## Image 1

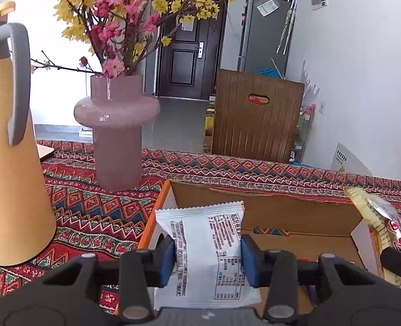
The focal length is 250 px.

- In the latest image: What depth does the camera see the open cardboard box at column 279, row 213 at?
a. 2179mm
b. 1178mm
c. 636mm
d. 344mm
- d
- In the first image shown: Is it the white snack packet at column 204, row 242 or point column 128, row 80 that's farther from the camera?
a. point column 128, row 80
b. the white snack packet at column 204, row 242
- a
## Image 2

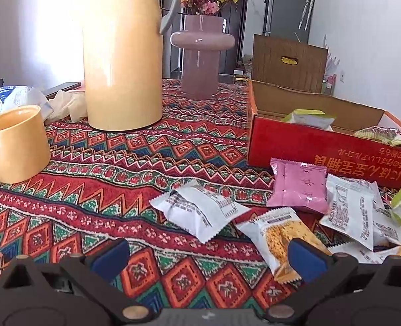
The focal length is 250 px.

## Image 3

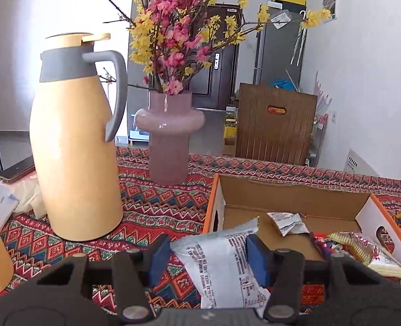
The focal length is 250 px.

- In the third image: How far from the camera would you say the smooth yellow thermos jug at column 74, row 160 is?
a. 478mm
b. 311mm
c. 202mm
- b
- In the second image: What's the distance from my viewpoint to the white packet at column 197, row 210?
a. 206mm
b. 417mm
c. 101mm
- a
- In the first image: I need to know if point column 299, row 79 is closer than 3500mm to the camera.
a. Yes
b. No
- a
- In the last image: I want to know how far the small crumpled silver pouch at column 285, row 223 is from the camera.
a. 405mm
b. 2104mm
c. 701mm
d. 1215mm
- a
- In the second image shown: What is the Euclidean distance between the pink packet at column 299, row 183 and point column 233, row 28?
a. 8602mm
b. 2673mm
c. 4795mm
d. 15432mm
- c
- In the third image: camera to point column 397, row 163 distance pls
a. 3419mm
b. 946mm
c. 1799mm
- b
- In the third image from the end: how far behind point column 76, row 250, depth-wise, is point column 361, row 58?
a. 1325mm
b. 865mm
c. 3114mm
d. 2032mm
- b
